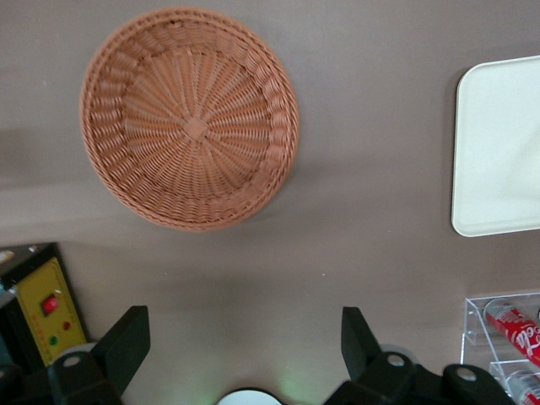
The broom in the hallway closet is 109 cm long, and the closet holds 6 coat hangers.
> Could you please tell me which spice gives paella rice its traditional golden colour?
Saffron
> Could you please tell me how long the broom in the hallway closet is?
The broom in the hallway closet is 109 cm long.
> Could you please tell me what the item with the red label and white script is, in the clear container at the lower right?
A Coca-Cola bottle
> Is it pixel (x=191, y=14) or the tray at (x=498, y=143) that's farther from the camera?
The tray at (x=498, y=143)
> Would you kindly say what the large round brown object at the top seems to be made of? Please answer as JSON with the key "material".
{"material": "wicker"}
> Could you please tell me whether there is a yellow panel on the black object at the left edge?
Yes, the black object at the left edge has a yellow panel.
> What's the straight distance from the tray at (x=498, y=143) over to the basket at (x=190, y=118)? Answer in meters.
0.466 m
